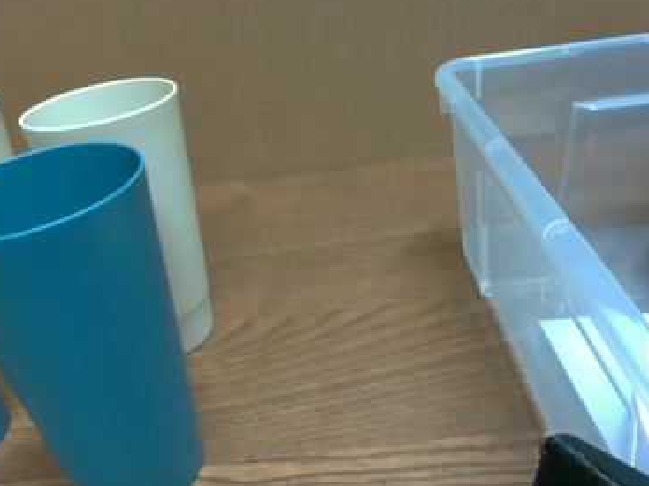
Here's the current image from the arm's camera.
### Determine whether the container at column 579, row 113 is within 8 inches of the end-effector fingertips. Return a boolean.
false

